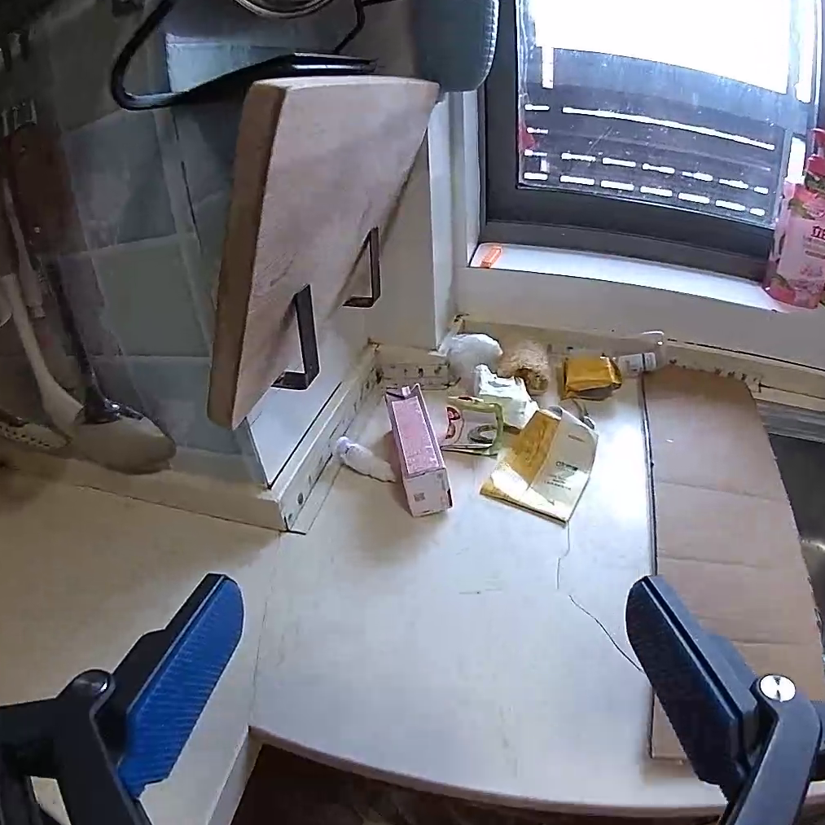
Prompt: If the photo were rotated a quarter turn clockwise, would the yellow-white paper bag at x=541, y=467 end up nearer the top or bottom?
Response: Bottom

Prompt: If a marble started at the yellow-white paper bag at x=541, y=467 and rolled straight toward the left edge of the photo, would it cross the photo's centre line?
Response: Yes

